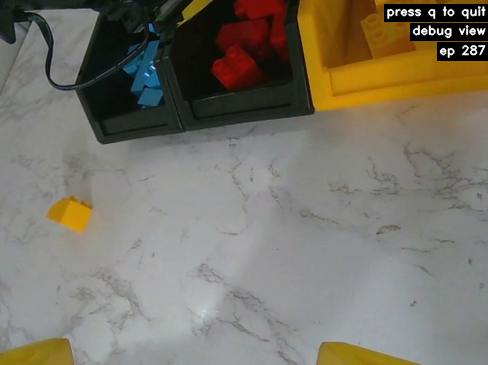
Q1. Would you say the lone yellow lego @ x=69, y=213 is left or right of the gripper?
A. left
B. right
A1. A

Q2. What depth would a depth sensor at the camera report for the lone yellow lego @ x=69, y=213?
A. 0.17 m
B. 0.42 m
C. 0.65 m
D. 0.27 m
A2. B

